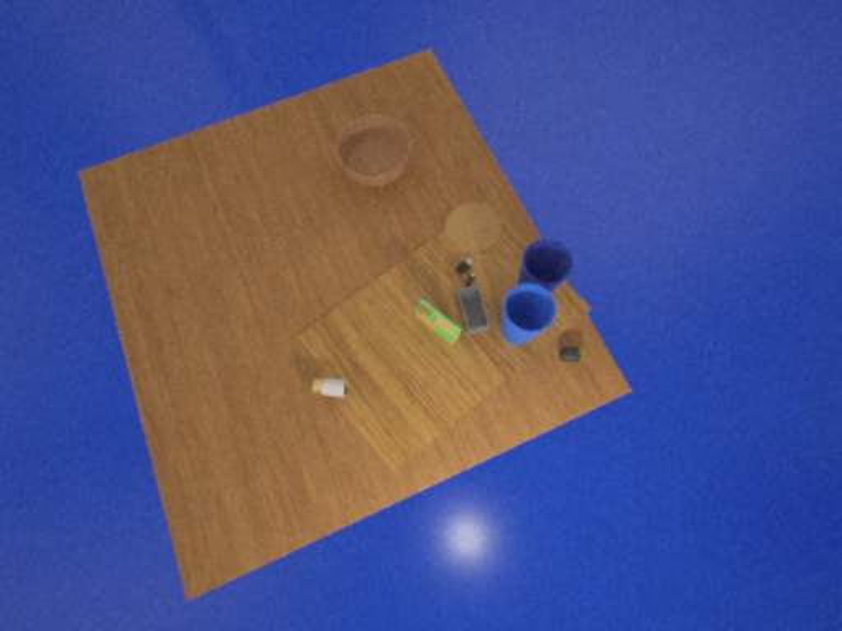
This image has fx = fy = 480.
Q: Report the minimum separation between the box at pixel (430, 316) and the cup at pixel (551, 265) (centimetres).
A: 12.5
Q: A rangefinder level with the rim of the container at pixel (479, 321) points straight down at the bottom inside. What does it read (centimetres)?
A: 2.4
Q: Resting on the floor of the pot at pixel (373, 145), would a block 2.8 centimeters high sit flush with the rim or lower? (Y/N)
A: Y
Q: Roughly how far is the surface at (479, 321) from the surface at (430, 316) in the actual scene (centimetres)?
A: 9.5
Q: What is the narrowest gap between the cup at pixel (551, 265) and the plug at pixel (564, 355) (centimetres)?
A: 8.9
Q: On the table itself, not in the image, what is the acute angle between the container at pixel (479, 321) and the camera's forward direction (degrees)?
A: 12
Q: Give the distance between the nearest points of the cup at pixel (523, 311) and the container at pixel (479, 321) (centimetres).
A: 1.8
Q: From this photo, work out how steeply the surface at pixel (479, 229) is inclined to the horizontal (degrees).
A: 0
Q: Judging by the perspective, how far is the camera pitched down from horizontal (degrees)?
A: 71
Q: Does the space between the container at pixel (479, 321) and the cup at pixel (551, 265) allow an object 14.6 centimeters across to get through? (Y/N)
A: N
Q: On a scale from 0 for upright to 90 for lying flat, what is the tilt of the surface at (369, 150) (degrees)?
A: 89
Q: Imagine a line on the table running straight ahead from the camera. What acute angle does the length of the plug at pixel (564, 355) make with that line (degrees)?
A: 88
